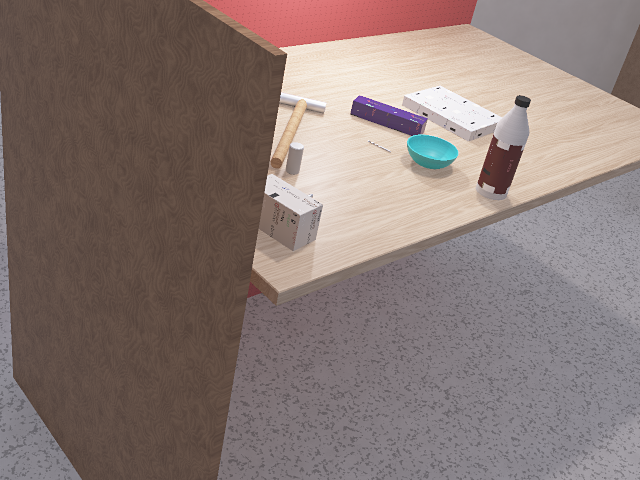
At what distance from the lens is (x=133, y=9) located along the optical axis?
4.028 feet

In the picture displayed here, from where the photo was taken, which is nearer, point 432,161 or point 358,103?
point 432,161

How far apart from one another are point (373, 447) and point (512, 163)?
3.259ft

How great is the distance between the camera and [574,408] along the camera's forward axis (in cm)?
253.7

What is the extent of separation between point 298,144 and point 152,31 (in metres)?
0.466

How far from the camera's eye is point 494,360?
8.735 feet

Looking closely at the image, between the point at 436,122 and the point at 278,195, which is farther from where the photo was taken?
the point at 436,122

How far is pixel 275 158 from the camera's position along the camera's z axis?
161.1cm

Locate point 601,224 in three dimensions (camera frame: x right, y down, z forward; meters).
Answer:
(1.268, -0.070, 3.589)

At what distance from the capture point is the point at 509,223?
3445 mm

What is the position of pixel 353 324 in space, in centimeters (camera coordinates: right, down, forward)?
(11.3, 28.5, 268.5)

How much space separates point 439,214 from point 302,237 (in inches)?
13.29

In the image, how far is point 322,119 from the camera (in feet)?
6.094

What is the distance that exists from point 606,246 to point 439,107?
5.816ft

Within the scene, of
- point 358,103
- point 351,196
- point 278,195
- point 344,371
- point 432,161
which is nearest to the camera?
point 278,195

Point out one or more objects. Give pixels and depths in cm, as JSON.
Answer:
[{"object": "bottle", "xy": [505, 152], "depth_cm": 162.2}, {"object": "bowl", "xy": [431, 150], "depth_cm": 179.6}]

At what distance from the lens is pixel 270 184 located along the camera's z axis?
4.645ft

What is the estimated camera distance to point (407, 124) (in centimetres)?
186.1
